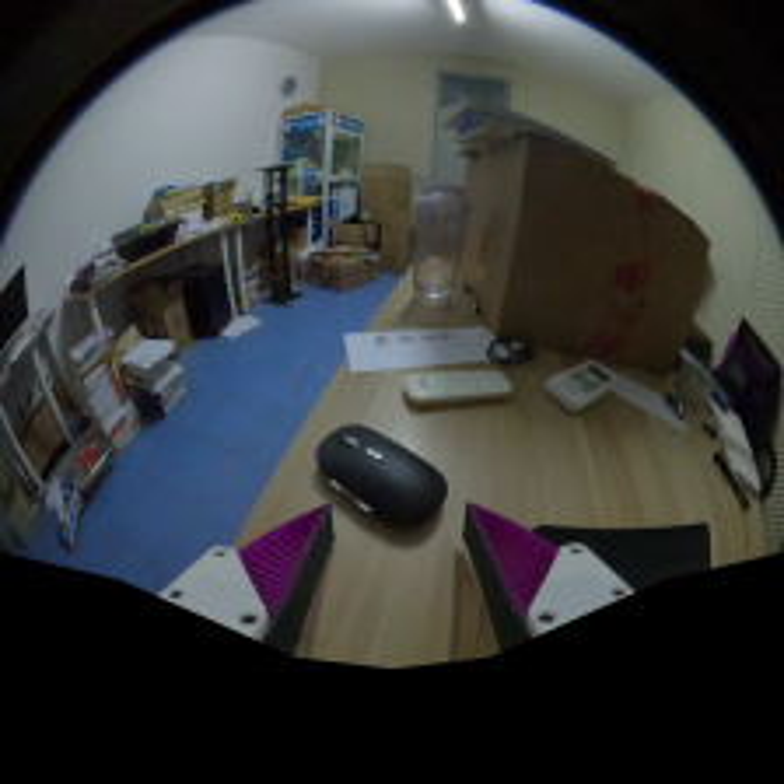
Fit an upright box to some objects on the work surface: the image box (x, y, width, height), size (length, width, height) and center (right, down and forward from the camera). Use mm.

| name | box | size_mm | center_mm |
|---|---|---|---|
| black computer mouse | [315, 424, 133, 101] | [97, 49, 31] | [-10, 64, 218] |

